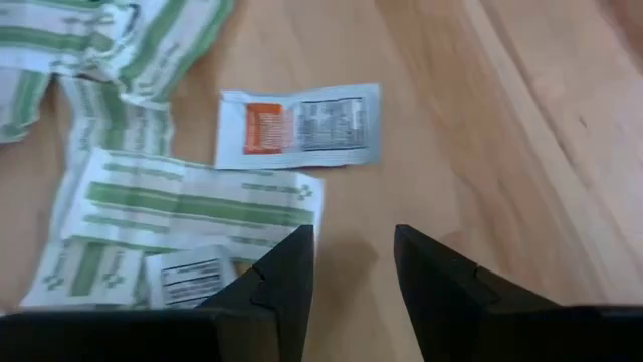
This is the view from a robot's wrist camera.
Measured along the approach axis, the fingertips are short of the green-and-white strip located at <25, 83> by 0.04 metres.
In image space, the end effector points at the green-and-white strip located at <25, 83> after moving up.
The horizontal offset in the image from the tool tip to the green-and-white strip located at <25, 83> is 0.13 metres left.
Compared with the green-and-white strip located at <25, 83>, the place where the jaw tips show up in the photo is lower.
